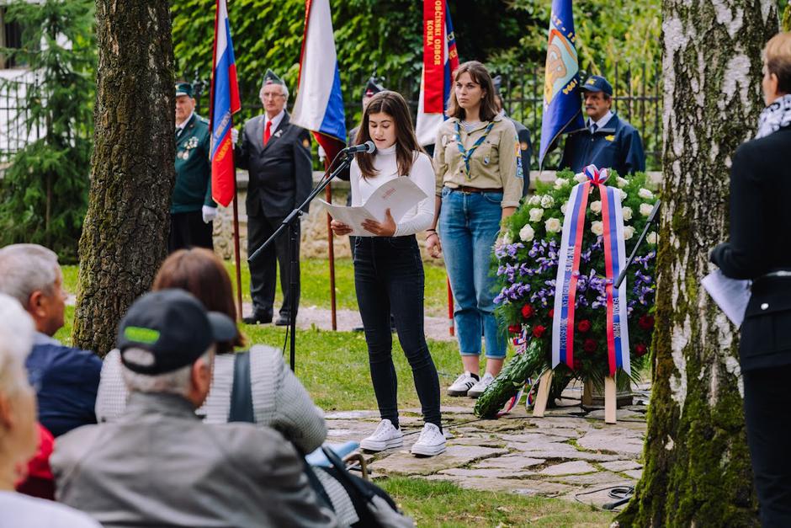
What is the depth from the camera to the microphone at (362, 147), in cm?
1259.4
